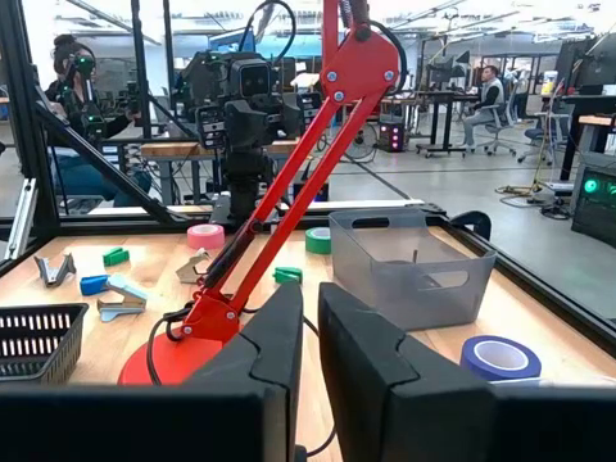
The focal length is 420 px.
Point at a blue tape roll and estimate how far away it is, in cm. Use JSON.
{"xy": [496, 357], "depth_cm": 36.6}
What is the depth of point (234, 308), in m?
0.335
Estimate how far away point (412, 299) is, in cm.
42.4
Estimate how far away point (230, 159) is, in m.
0.713
